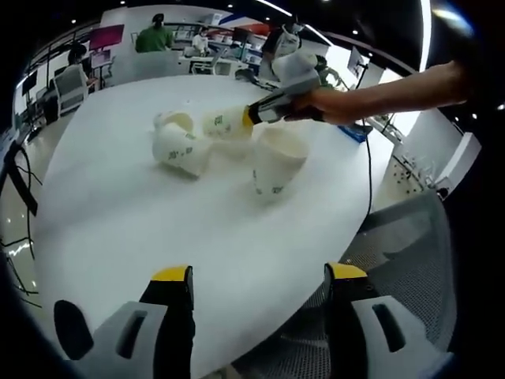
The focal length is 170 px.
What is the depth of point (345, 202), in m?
0.333
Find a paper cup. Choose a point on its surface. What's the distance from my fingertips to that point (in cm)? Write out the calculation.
Where the fingertips would meet: at (253, 254), depth ≈ 12.4 cm
Paper cup: at (279, 157), depth ≈ 19.6 cm
Ahead = object depth - fingertip depth = 19.6 - 12.4 = 7.2 cm
Right of the fingertips ≈ 3.0 cm
Down from the fingertips ≈ -8.9 cm
Straight-line distance = sqrt(ahead^2 + right^2 + down^2) = sqrt(7.2^2 + 3.0^2 + (-8.9)^2) = 11.8 cm
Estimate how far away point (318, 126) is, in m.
0.646
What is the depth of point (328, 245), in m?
0.242
